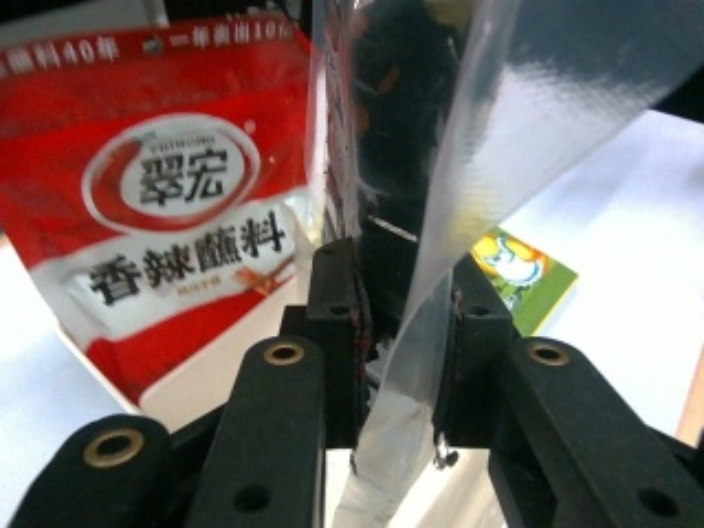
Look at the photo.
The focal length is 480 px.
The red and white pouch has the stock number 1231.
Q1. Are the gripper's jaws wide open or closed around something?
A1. Closed around a clear plastic package

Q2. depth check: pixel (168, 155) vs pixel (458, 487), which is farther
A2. pixel (458, 487)

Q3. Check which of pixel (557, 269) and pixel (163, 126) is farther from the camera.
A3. pixel (557, 269)

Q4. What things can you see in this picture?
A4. I can see a red and white pouch with Chinese writing, a clear plastic package held in a black gripper, a green item with a cartoon picture, and a white box or tray on a white surface.

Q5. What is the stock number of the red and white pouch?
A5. The red and white pouch's stock number is 1231.

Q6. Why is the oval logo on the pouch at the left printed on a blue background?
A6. The background around that oval logo is actually red, not blue.

